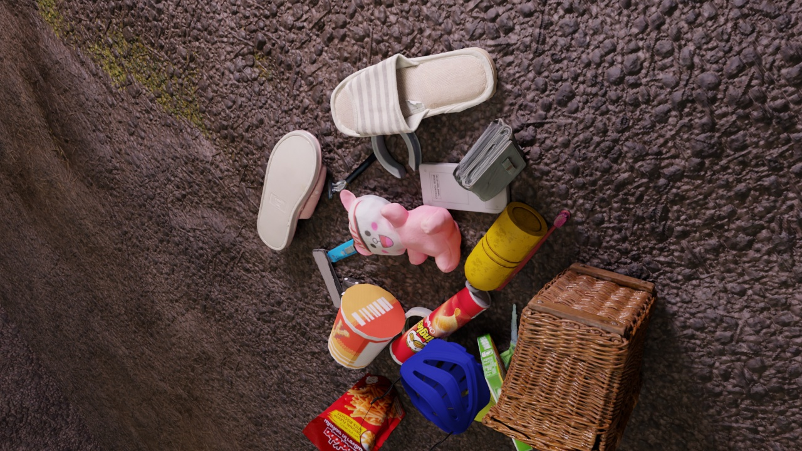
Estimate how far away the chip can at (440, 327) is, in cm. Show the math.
Edge pixels: (396, 363), (485, 291)
Physical size across the line of sight ≈ 19.9 cm
Apparent size = √((485 − 396)² + (363 − 291)²) = 114 px
Focal length ≈ 570 px
Distance = focal length × physical size ÷ apparent size = 570 × 19.9 ÷ 114 = 99.5 cm
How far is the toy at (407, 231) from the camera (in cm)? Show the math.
Edge pixels: (348, 221), (460, 243)
Physical size across the line of sight ≈ 19.2 cm
Apparent size = √((460 − 348)² + (243 − 221)²) = 114 px
Distance = focal length × physical size ÷ apparent size = 570 × 19.2 ÷ 114 = 96.0 cm
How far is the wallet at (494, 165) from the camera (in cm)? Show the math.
Edge pixels: (511, 127), (463, 187)
Physical size across the line of sight ≈ 10.6 cm
Apparent size = √((511 − 463)² + (187 − 127)²) = 77 px
Distance = focal length × physical size ÷ apparent size = 570 × 10.6 ÷ 77 = 78.5 cm
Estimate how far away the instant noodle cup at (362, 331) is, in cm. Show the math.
Edge pixels: (379, 286), (353, 369)
Physical size across the line of sight ≈ 16.4 cm
Apparent size = √((379 − 353)² + (369 − 286)²) = 87 px
Distance = focal length × physical size ÷ apparent size = 570 × 16.4 ÷ 87 = 107.4 cm
